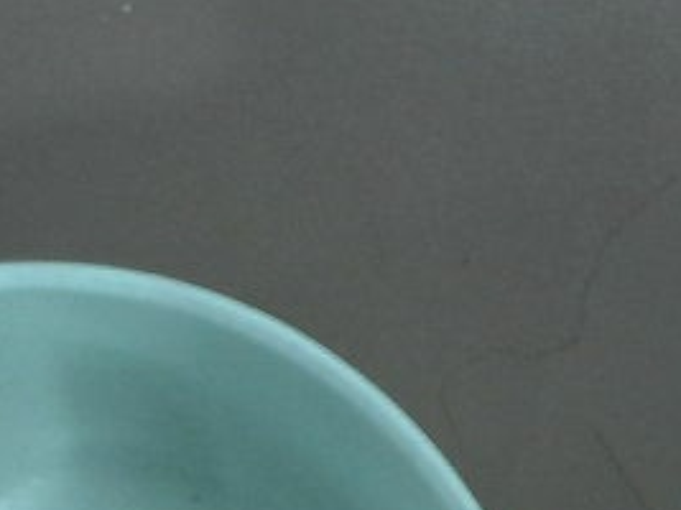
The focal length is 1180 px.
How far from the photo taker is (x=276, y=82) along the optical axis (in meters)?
0.199

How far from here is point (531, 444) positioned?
19.7 centimetres

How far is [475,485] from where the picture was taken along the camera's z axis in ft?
0.652

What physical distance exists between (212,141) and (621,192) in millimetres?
69

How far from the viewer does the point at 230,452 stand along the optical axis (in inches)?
7.39

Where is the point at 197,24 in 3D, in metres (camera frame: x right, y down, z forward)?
(-0.024, -0.039, 0.200)

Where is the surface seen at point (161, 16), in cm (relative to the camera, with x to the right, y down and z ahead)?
(-3.0, -4.1, 20.0)

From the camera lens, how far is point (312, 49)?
7.79 inches

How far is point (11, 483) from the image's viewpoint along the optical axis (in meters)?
0.194

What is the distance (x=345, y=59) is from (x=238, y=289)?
4.3 cm

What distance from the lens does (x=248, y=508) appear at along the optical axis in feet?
0.631

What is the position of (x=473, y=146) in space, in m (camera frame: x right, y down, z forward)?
(0.022, -0.018, 0.196)

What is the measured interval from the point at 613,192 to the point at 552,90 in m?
0.020

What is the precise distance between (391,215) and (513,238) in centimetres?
2.1

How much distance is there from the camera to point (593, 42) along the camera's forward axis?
7.60 inches

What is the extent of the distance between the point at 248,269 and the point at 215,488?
3.6 centimetres

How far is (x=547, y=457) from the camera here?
0.197m

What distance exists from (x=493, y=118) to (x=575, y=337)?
0.128ft

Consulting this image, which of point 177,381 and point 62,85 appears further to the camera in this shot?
point 62,85
